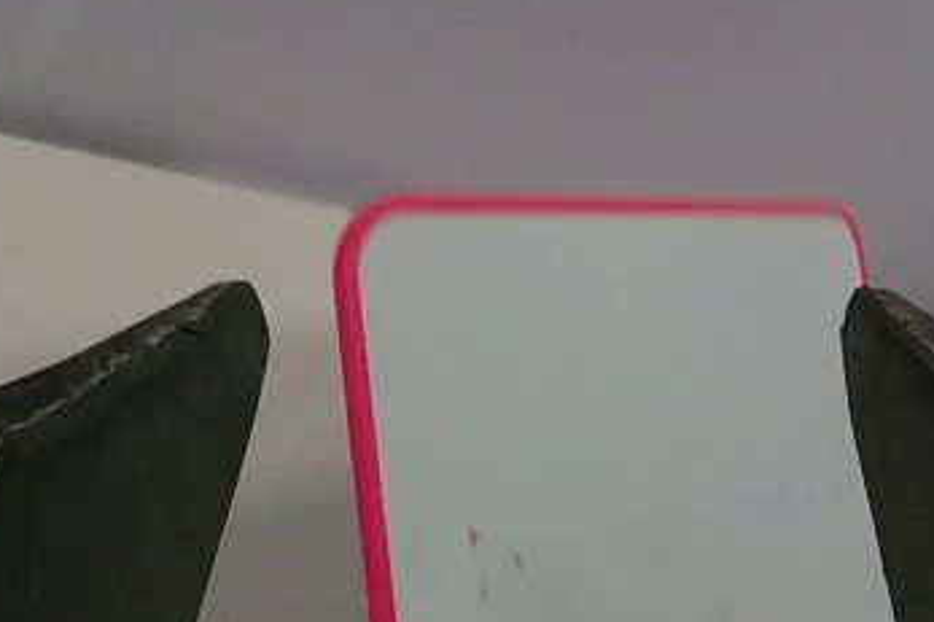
| end effector lateral offset to the whiteboard at [625, 591] | right: 19 mm |
